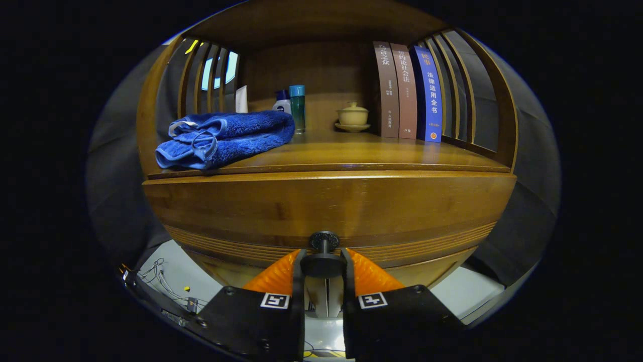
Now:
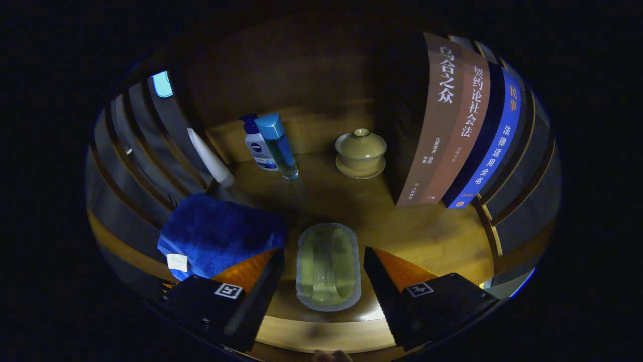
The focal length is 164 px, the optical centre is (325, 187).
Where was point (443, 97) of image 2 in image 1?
[384, 63]
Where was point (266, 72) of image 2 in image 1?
[300, 72]
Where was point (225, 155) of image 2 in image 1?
hidden
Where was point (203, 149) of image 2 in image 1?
[244, 102]
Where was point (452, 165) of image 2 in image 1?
[409, 100]
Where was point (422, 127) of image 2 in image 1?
[379, 76]
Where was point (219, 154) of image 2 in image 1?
hidden
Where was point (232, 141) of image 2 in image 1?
hidden
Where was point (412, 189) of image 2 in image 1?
[388, 117]
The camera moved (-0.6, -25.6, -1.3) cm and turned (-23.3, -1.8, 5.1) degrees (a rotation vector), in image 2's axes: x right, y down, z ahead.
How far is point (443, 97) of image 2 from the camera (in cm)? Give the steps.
Same point in image 1: (384, 63)
Lens distortion: too large to triangulate
Depth by eye ≈ 9.0 cm
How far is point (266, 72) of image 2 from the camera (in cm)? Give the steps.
Same point in image 1: (300, 72)
Lens distortion: too large to triangulate
Depth by eye ≈ 18.8 cm
